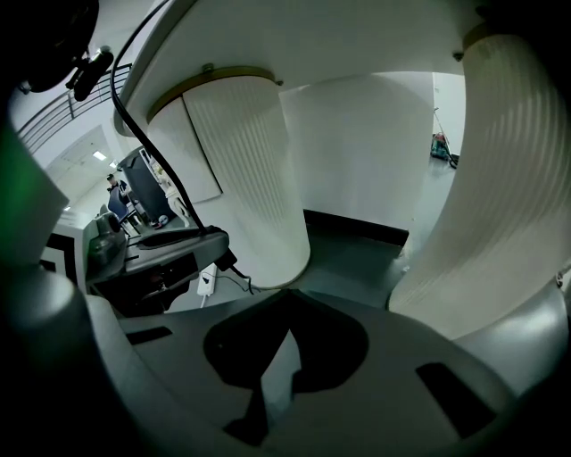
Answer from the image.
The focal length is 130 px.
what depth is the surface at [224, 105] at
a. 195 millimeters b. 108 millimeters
a. 195 millimeters
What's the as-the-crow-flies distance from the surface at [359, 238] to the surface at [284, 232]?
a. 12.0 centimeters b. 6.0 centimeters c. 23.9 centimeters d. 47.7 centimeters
d. 47.7 centimeters
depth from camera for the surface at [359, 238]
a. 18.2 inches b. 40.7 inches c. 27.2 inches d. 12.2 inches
c. 27.2 inches
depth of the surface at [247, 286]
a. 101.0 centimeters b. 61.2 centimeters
b. 61.2 centimeters
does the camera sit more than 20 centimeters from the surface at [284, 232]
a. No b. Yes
b. Yes
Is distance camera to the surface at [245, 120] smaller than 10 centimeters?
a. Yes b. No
b. No
